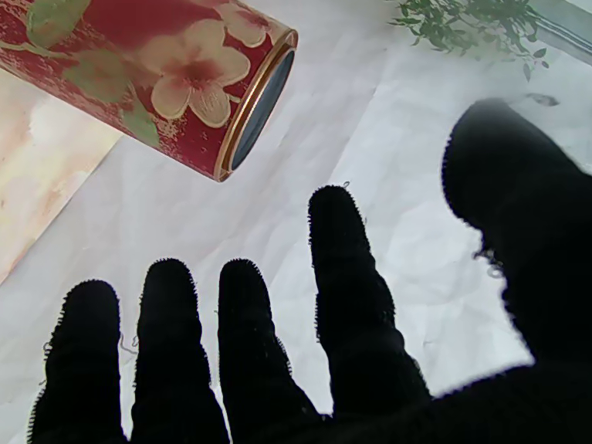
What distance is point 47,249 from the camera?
1.368 feet

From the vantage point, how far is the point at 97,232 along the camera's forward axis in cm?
43.7

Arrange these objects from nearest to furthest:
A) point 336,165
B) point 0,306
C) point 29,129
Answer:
point 29,129, point 0,306, point 336,165

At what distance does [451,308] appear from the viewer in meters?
0.47

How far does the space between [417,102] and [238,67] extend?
478mm

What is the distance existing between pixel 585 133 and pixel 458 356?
1.511 ft

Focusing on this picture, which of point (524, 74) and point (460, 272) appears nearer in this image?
point (460, 272)

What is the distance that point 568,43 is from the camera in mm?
773

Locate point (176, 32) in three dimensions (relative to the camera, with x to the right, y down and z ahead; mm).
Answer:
(-60, -95, 202)

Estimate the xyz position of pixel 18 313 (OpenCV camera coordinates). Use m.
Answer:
(-0.266, 0.088, 0.383)

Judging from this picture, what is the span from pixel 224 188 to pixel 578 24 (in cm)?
74.6

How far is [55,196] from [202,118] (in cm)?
28.7

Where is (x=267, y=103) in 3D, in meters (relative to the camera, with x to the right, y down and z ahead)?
(-0.017, -0.071, 0.247)

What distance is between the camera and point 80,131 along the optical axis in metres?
0.40

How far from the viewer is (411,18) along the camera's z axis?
2.332 ft

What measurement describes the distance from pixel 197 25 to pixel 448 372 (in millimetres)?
393

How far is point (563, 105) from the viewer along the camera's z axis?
0.70 metres

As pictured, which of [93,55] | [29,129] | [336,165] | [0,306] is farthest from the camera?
[336,165]

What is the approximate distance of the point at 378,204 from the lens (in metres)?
0.52

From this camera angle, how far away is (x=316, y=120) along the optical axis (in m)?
0.57

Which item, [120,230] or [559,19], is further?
[559,19]

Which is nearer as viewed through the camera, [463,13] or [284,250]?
[284,250]

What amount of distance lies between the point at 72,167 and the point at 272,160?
0.765ft
